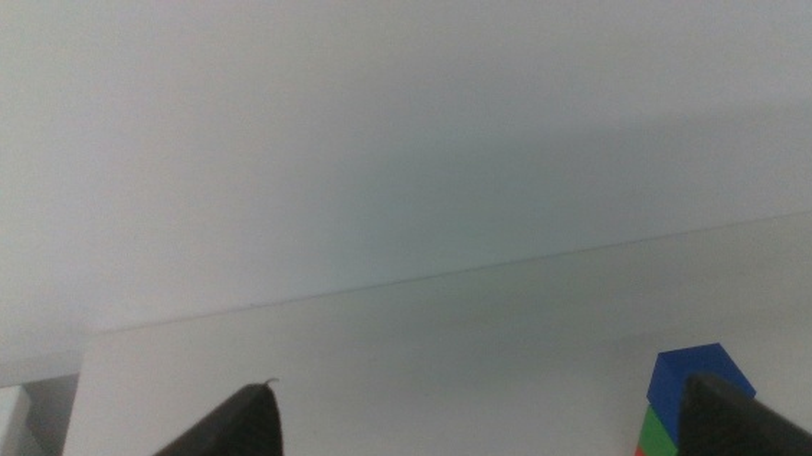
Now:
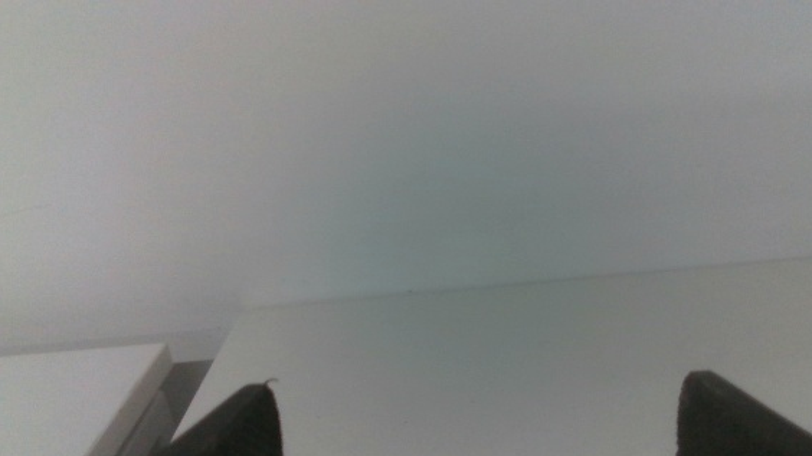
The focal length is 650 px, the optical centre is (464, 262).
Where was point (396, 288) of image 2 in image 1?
[246, 307]
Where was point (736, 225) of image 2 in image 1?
[535, 233]
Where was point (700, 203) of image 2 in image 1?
[506, 220]
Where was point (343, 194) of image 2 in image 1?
[185, 239]
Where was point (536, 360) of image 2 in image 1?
[373, 384]
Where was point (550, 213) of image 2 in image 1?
[381, 238]
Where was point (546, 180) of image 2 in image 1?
[375, 214]
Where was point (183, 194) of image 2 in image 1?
[20, 252]
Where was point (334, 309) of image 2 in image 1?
[189, 334]
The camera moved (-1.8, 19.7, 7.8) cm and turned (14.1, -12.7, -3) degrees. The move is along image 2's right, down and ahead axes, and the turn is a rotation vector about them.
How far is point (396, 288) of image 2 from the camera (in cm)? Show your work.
Match in image 1: (246, 307)
Lens distortion: small
Corrected for the turn = (246, 307) rotated by (-14.1, 12.7, 3) degrees = (386, 460)
Shift in y = 460 - 288 = 172 px
Pixels from centre = 460 - 262 = 198 px
Depth = (focal length · move down - pixels from centre · move ahead) / shift = (650 · 19.7 - 198 · 7.8) / 172 = (12805 - 1544.4) / 172 = 11260.6 / 172 = 65.5 cm
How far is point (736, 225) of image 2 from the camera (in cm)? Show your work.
Match in image 1: (535, 233)
Lens distortion: small
Corrected for the turn = (535, 233) rotated by (-14.1, 12.7, 3) degrees = (688, 406)
Shift in y = 406 - 225 = 181 px
Pixels from centre = 406 - 262 = 144 px
Depth = (focal length · move down - pixels from centre · move ahead) / shift = (650 · 19.7 - 144 · 7.8) / 181 = (12805 - 1123.2) / 181 = 11681.8 / 181 = 64.5 cm
